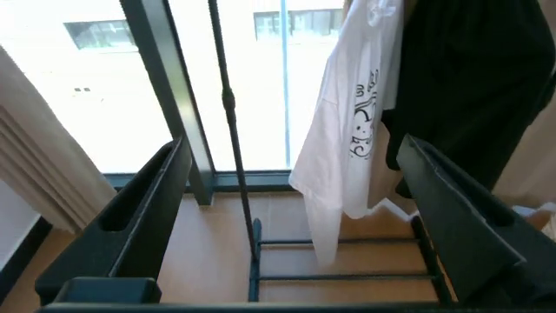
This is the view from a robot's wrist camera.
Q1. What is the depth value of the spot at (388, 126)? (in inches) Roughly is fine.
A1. 33 in

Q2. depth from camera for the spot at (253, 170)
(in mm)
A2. 1585 mm

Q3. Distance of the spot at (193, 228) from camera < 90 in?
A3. Yes

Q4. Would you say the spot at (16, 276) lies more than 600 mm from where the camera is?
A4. Yes

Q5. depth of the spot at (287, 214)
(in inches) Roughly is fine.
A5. 58 in

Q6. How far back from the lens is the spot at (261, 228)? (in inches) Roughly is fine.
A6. 56 in

